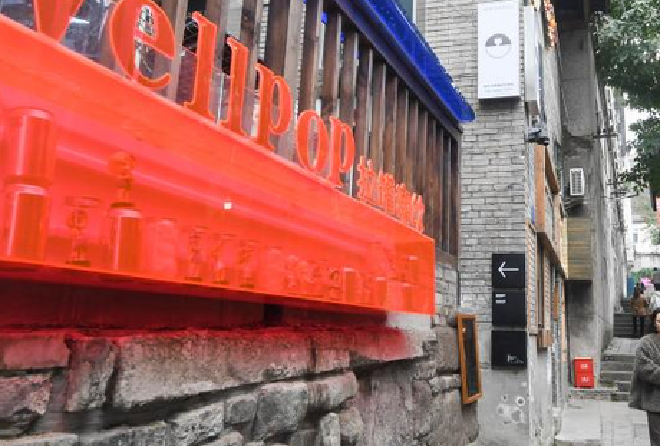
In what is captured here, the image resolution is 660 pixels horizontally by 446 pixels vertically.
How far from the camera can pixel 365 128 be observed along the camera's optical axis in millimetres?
3114

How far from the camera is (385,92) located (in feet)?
11.1

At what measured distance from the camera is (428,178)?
13.3 ft

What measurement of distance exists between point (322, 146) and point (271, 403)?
0.98 metres

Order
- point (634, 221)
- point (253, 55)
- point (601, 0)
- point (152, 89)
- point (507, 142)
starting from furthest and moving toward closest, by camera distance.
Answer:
1. point (634, 221)
2. point (601, 0)
3. point (507, 142)
4. point (253, 55)
5. point (152, 89)

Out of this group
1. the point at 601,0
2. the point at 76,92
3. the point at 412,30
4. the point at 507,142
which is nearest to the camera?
the point at 76,92

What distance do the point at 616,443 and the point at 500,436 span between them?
3.27 metres

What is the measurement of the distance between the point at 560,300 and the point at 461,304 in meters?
4.86

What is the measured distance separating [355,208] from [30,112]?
140cm

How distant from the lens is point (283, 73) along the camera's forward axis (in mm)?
2425

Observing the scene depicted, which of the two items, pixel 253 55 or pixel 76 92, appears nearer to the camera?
pixel 76 92

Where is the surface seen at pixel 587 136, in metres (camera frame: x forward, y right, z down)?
(12.53, 5.69, -1.90)

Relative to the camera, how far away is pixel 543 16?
7.97 m

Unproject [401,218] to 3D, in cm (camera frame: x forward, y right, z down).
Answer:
(325, 40, -3)

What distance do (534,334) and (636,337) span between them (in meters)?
14.0

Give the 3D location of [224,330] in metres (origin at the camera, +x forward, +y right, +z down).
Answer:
(1.88, -0.30, 0.32)

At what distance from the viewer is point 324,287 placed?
215cm

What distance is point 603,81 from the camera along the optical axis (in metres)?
14.5

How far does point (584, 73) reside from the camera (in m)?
12.4

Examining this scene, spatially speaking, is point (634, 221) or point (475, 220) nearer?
point (475, 220)

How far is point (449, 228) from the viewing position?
4.38 metres

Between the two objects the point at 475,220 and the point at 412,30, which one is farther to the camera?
the point at 475,220

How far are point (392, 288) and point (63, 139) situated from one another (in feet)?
5.87
